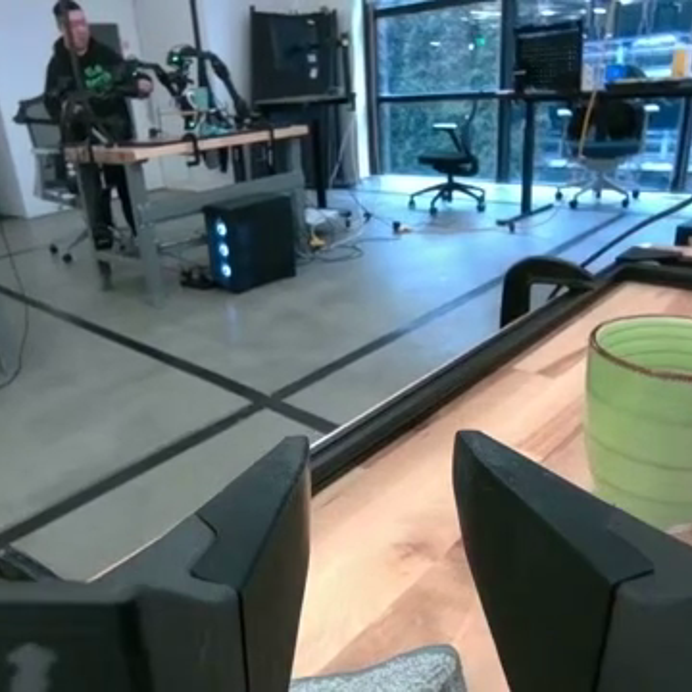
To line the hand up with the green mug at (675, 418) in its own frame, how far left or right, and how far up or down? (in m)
0.163m to the right; 0.079m down.

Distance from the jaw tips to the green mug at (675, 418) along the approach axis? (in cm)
17.9cm.

